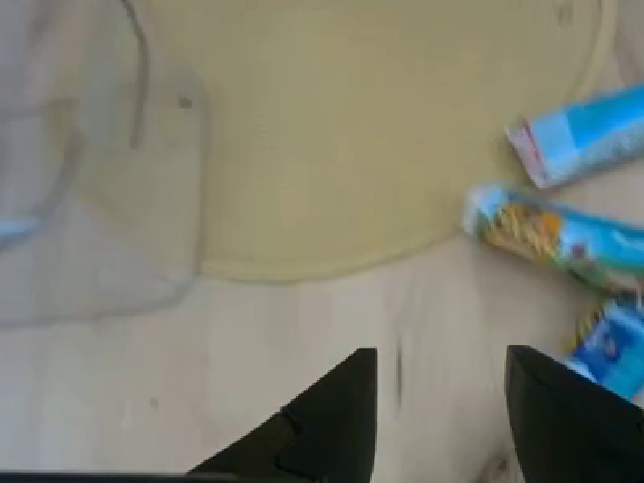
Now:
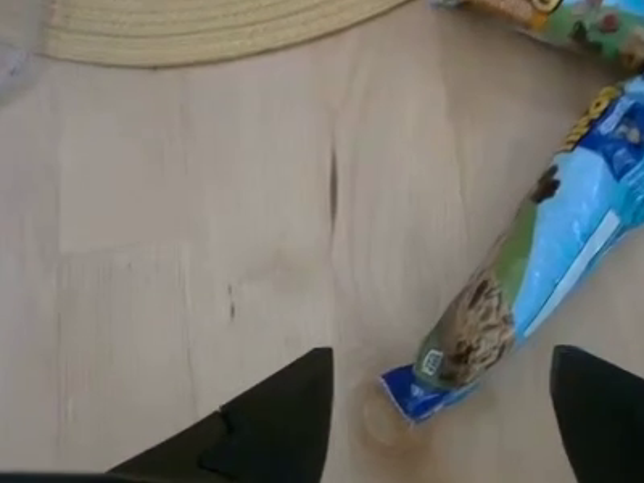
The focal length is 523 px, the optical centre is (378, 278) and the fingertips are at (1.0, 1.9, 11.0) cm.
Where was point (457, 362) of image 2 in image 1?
out of view
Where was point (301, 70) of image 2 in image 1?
[375, 286]
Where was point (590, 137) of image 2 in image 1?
[579, 350]
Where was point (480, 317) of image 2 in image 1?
out of view
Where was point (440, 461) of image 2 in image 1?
out of view
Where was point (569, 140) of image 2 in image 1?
[568, 348]
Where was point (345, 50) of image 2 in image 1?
[406, 273]
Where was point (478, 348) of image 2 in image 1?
out of view
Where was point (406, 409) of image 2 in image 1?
out of view
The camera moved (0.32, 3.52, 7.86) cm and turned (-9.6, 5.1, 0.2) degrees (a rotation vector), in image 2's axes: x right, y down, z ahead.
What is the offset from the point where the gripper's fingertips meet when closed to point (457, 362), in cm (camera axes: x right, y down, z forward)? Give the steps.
Same point in image 1: out of view, so can't triangulate
Depth ≈ 13.6 cm
Right of the camera = (x - centre x) · depth / focal length = (457 - 378) · 13.6 / 523 = 2.1 cm
Down from the camera = (y - centre y) · depth / focal length = (362 - 278) · 13.6 / 523 = 2.2 cm
From the fingertips = (right, down, depth) - fingertips = (2.1, 2.2, 13.6) - (1.0, 1.9, 11.0) = (1.1, 0.3, 2.6) cm
Is that point where the fingertips would close? no
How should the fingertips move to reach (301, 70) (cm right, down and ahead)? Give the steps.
Same point in image 1: (375, 286)
Lens distortion: small
Without the rotation = (375, 286) rotated by (9.6, -5.1, -0.2) degrees = (328, 198)
Disparity in y = 198 - 70 = 128 px
Pixels from centre = 198 - 278 = -80 px
Depth = (focal length · move down - pixels from centre · move ahead) / disparity = (523 · 3.52 - (-80) · 7.86) / 128 = (1840.96 - (-628.8)) / 128 = 2469.76 / 128 = 19.3 cm
Right of the camera = (x - centre x) · depth / focal length = (301 - 378) · 19.3 / 523 = -2.8 cm
Down from the camera = (y - centre y) · depth / focal length = (70 - 278) · 19.3 / 523 = -7.7 cm
From the fingertips = (right, down, depth) - fingertips = (-2.8, -7.7, 19.3) - (1.0, 1.9, 11.0) = (-3.8, -9.6, 8.3) cm
Is that point where the fingertips would close? no
